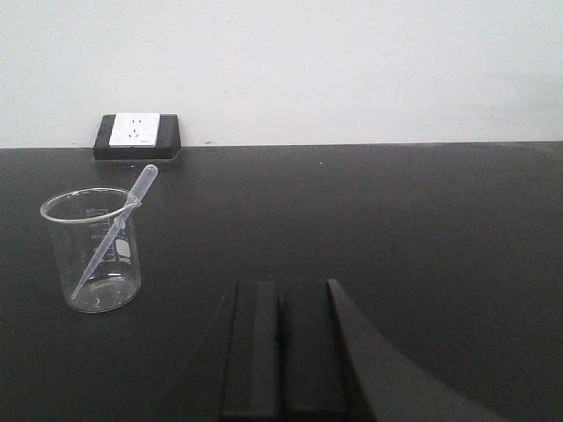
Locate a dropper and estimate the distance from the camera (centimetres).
x=115, y=231, 37.8 centimeters
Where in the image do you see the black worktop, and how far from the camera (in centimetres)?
x=422, y=220, 56.0 centimeters
